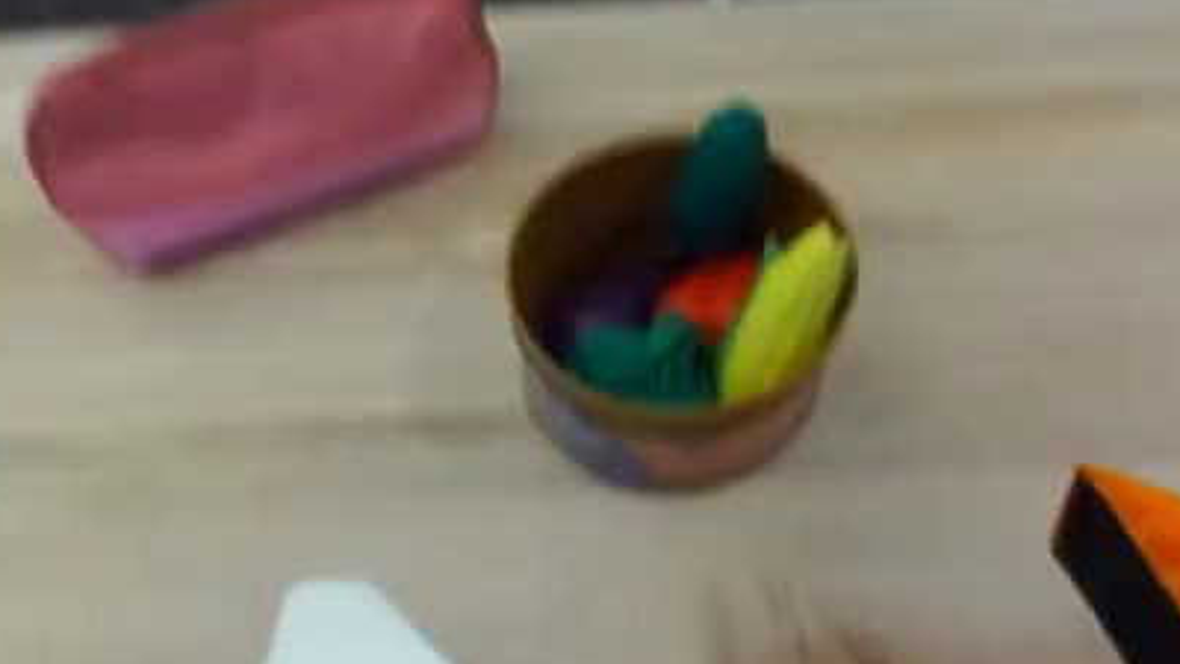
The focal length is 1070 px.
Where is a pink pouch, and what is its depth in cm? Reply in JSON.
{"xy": [264, 107], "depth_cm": 52.9}
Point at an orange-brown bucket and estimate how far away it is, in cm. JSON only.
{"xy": [650, 447], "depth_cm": 43.3}
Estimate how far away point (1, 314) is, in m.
0.54
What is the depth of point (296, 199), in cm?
55.0
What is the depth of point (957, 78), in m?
0.59
